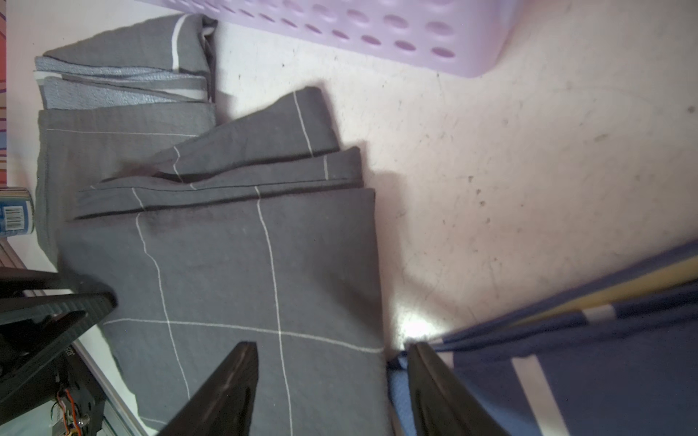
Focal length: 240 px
the blue cloth near 585,376 lateral position vs fingertips (meters; positive means right): 0.089
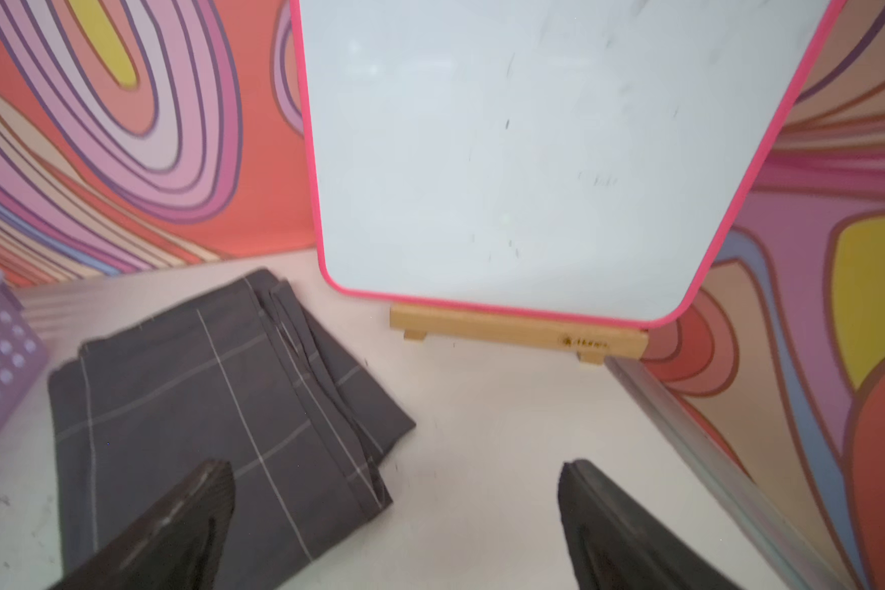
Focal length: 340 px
the checked folded pillowcase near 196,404 lateral position vs fingertips (meters; use signs: + is right): -0.165
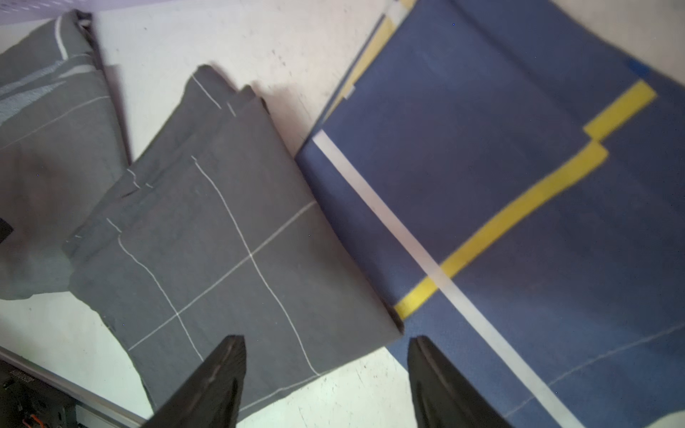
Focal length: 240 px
the folded grey checked pillowcase near 229,259 lateral position vs fingertips (meters; count right as positive): -0.080
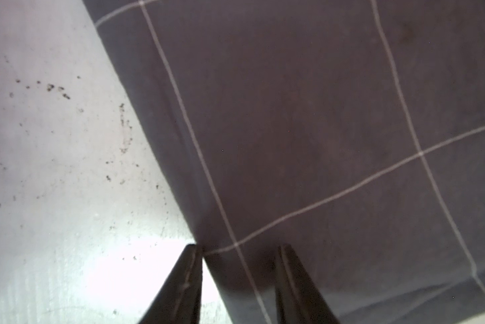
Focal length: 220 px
the pillowcase near 315,85 lateral position vs fingertips (meters; count right as positive): 0.027
